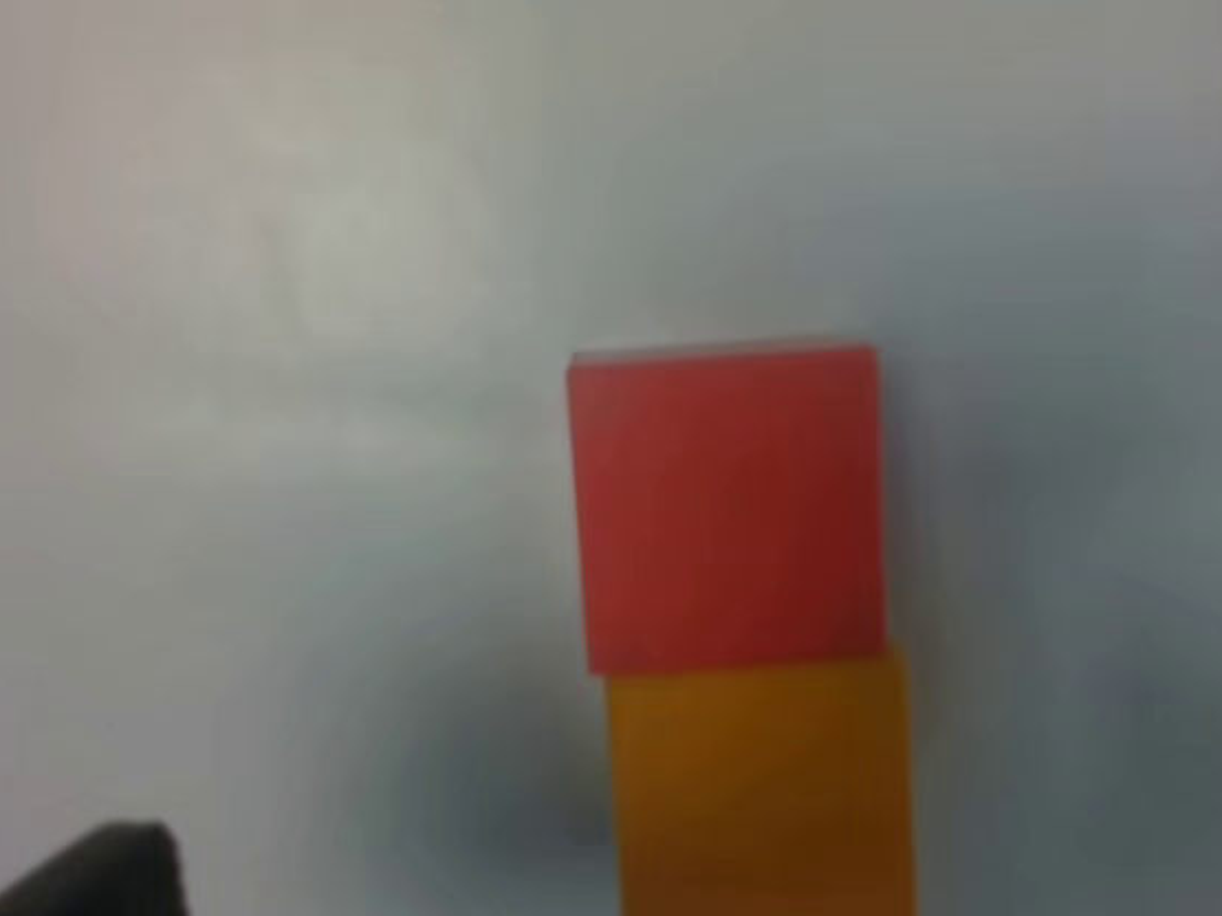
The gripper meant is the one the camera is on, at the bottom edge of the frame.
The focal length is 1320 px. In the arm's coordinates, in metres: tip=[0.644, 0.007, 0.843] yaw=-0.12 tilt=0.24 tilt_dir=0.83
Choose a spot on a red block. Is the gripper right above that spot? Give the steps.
Red block: at (729, 494)
Going straight down, the gripper lands at: (654, 693)
Offset right in the picture ≈ 0.011 m
Offset up in the picture ≈ 0.025 m
Picture right, in the arm's axes = (cos(yaw), sin(yaw)) = (cos(-0.12), sin(-0.12)) = (0.993, -0.120)
Picture up, in the arm's axes = (-sin(yaw), cos(yaw)) = (0.120, 0.993)
Move = offset right × picture right + offset up × picture up = 0.011 × (0.993, -0.120) + 0.025 × (0.120, 0.993) = (0.014, 0.024) m
New position = tip + move = (0.644, 0.007) + (0.014, 0.024) = (0.658, 0.031) m
Length of the move = √(0.014² + 0.024²) = 0.028 m
Lined up (within 0.02 m)? 0.028 ≥ 0.02, so no
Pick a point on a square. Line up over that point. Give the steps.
Square: at (762, 802)
Going straight down, the gripper lands at: (654, 693)
Offset right in the picture ≈ 0.014 m
Offset up in the picture ≈ -0.014 m
Picture right, in the arm's axes = (cos(yaw), sin(yaw)) = (cos(-0.12), sin(-0.12)) = (0.993, -0.120)
Picture up, in the arm's axes = (-sin(yaw), cos(yaw)) = (0.120, 0.993)
Move = offset right × picture right + offset up × picture up = 0.014 × (0.993, -0.120) + (-0.014) × (0.120, 0.993) = (0.012, -0.016) m
New position = tip + move = (0.644, 0.007) + (0.012, -0.016) = (0.656, -0.009) m
Length of the move = √(0.012² + (-0.016)²) = 0.02000 m
Lined up to begin with (within 0.02 m)? 0.02000 ≥ 0.02, so no
